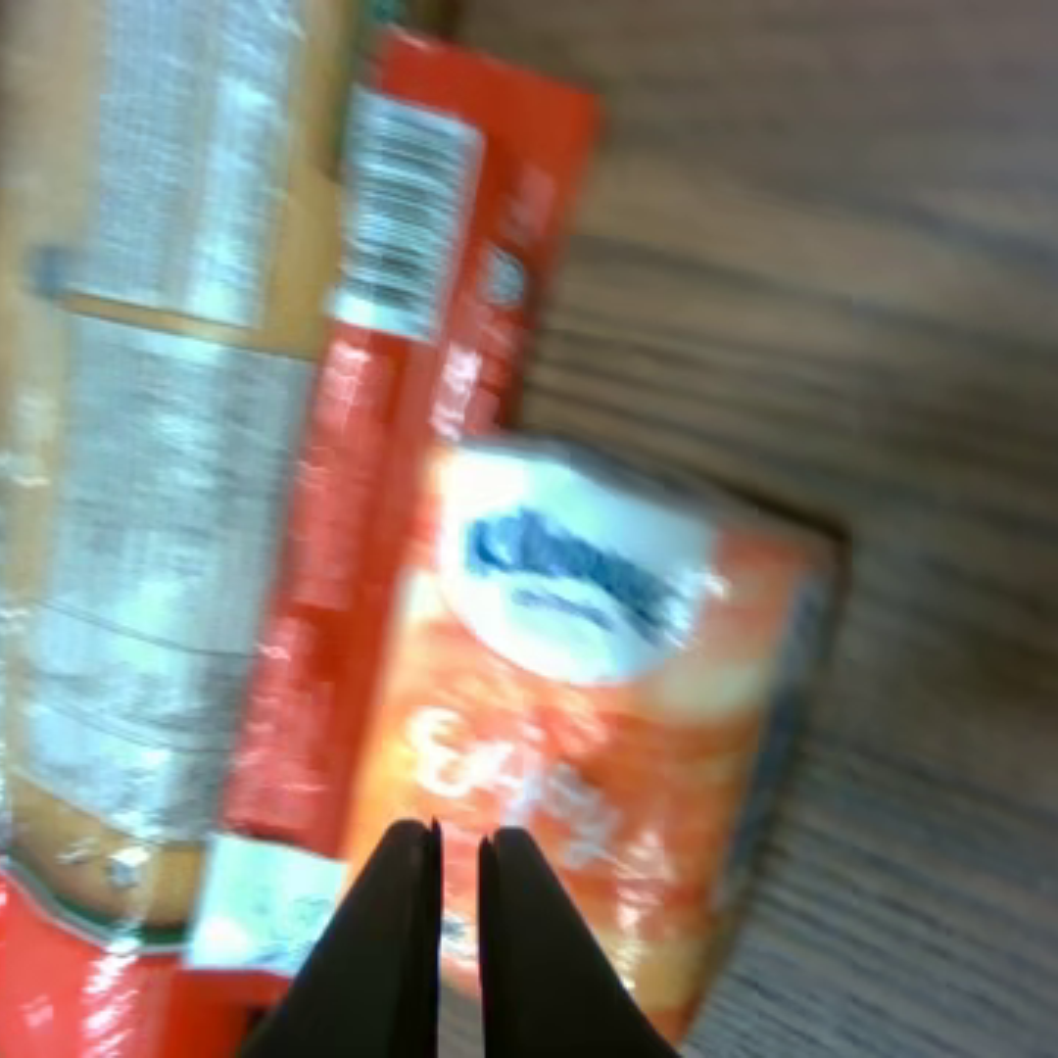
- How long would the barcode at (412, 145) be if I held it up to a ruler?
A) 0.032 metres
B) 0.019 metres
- A
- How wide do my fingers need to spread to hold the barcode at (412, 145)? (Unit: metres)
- 0.016 metres
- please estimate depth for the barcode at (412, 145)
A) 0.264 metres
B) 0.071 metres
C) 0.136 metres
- C
